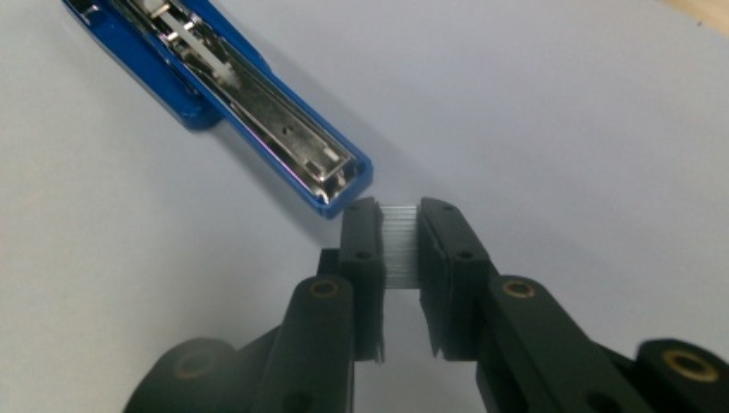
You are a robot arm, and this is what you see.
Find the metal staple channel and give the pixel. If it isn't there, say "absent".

x=284, y=129

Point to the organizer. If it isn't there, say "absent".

absent

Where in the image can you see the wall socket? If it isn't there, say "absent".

absent

